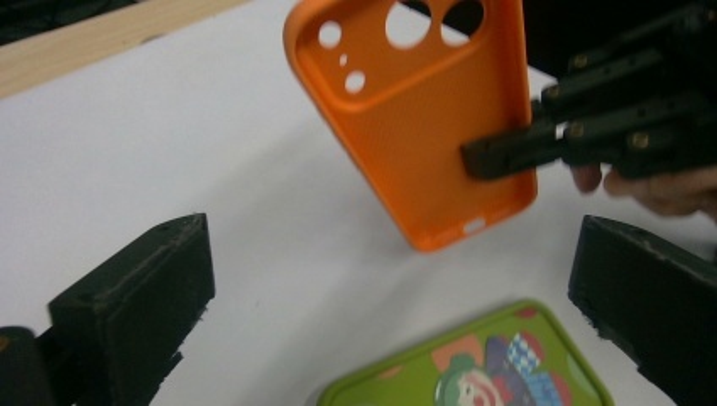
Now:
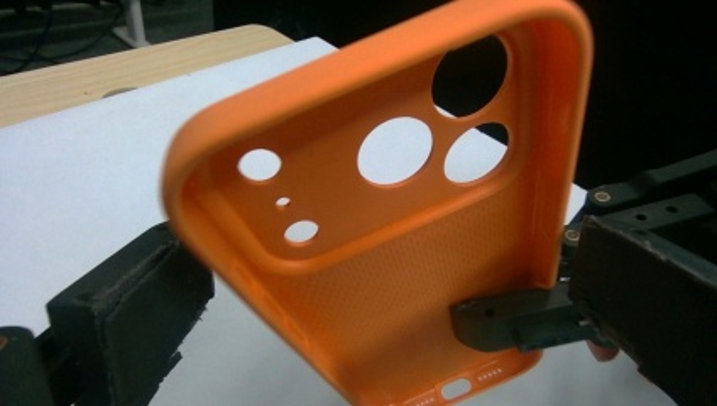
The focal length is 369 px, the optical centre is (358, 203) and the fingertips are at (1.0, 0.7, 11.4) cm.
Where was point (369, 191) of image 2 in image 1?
[394, 52]
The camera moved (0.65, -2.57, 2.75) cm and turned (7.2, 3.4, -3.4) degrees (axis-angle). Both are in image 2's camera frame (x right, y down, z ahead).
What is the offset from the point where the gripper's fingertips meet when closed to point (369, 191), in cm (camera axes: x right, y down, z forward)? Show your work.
In image 1: (394, 52)
Lens distortion: small
With the camera's turn undone = (394, 52) rotated by (-7.2, -3.4, 3.4) degrees = (378, 106)
Shift in y = 106 - 191 = -85 px
Pixels from centre = 106 - 203 = -97 px
Depth = (focal length · move down - pixels from centre · move ahead) / shift = (369 · (-2.57) - (-97) · 2.75) / (-85) = (-948.33 - (-266.75)) / (-85) = -681.58 / (-85) = 8.0 cm
Right of the camera = (x - centre x) · depth / focal length = (369 - 358) · 8.0 / 369 = 0.2 cm
Down from the camera = (y - centre y) · depth / focal length = (191 - 203) · 8.0 / 369 = -0.3 cm
Offset = (right, down, depth) - fingertips = (0.2, -0.3, 8.0) - (1.0, 0.7, 11.4) = (-0.8, -1.0, -3.4) cm
If I closed now, would that point be between the fingertips? no
